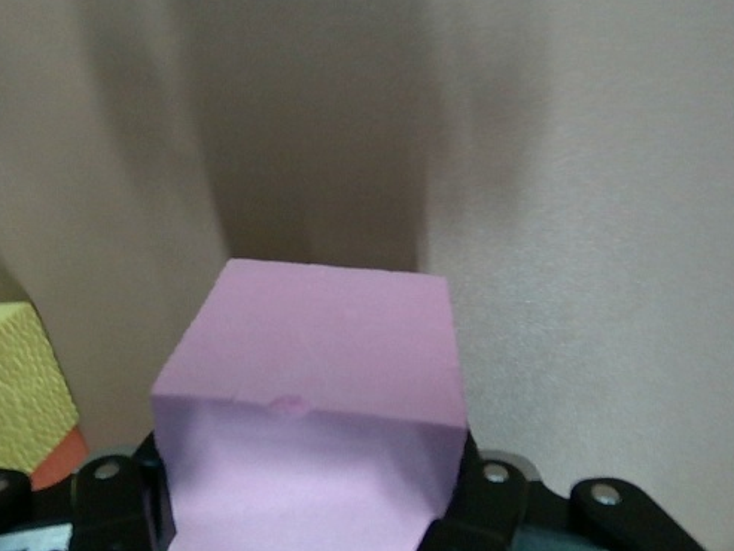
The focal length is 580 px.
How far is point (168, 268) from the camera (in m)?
0.217
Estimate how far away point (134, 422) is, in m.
0.246
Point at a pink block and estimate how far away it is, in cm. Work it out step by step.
Pixel: (310, 411)
Edge pixels: (155, 413), (465, 413)
Span in the image = 465 - 155 = 310 px
Actual span ≈ 6.1 cm
Distance from the camera = focal length · actual span / span in the image = 580 · 6.1 / 310 = 11.4 cm
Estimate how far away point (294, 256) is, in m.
0.207
